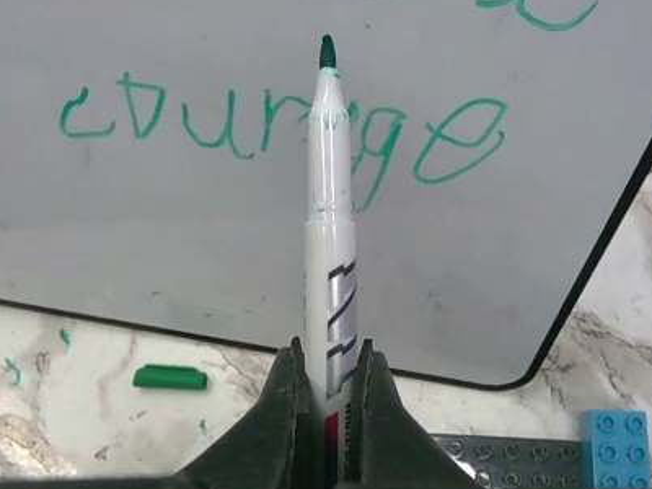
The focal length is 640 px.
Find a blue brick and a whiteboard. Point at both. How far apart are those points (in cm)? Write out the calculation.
Blue brick: at (615, 440), depth ≈ 35.2 cm
Whiteboard: at (79, 66), depth ≈ 25.0 cm
Gap in the image plane ≈ 30.5 cm
Depth gap = 35.2 - 25.0 = 10.2 cm
Distance = √(gap in the image plane² + depth gap²) = √(30.5² + 10.2²) = 32.2 cm
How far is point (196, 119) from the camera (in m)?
0.26
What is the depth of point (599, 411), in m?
0.36
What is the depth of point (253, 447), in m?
0.09
